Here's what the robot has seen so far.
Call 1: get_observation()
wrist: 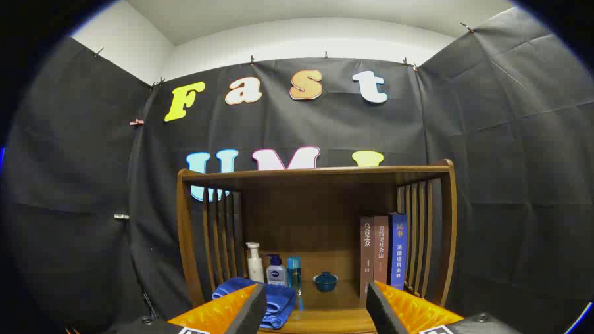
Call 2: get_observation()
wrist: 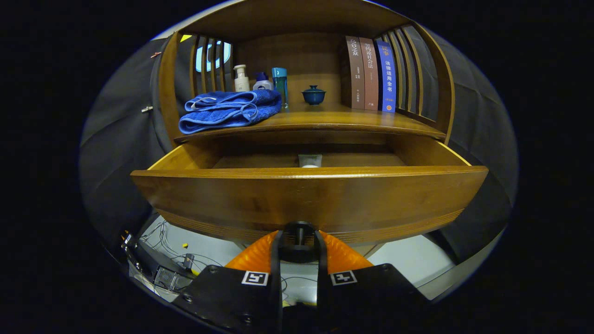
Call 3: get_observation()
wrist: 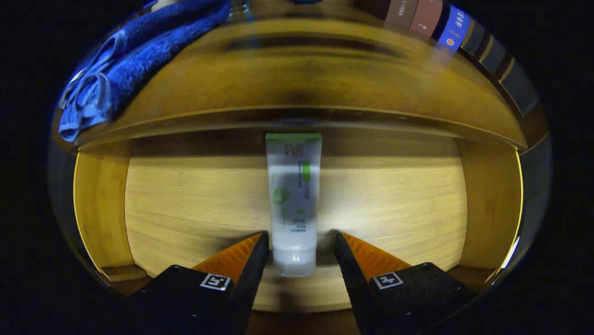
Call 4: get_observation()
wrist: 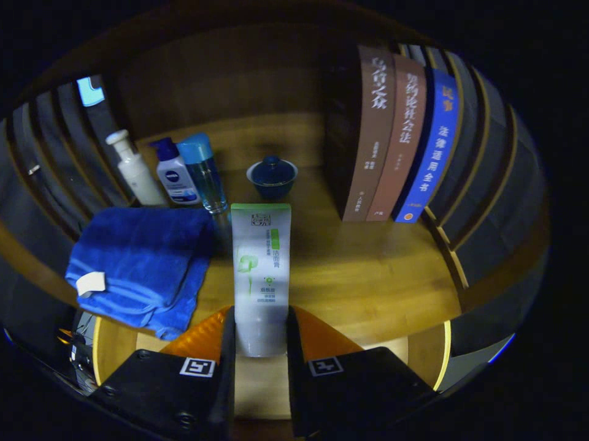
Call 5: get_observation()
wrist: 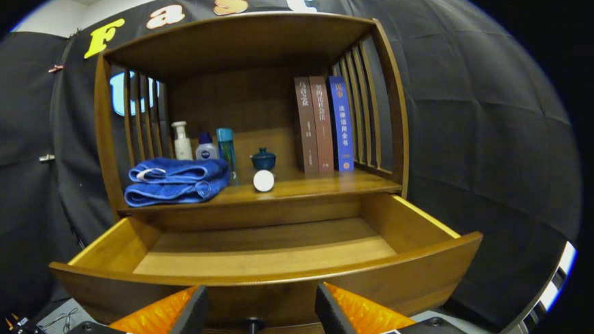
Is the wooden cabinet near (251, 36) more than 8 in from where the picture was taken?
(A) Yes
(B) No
(A)
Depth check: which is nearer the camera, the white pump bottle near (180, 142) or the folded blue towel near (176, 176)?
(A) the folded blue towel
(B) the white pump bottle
(A)
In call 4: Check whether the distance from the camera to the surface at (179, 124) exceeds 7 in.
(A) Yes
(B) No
(A)
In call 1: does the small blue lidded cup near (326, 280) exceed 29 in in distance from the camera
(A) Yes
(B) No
(B)
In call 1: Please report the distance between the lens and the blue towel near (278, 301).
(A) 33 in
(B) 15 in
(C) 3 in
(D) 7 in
(B)
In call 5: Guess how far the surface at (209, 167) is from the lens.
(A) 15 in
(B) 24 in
(A)
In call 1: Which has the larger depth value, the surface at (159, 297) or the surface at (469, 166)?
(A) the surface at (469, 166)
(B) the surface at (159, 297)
(B)
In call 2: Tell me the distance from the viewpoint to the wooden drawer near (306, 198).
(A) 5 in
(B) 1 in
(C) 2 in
(A)
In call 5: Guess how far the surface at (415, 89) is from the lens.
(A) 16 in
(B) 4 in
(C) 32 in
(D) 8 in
(C)
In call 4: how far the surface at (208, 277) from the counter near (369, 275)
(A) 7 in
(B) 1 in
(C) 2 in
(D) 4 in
(A)
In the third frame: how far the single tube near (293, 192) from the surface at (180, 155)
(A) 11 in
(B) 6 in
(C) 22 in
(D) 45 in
(B)
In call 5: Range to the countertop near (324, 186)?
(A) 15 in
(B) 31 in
(A)
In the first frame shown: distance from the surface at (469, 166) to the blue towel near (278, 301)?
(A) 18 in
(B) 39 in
(B)
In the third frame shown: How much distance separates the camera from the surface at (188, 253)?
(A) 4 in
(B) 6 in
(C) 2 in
(B)
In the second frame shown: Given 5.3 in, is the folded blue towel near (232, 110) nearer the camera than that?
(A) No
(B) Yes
(A)
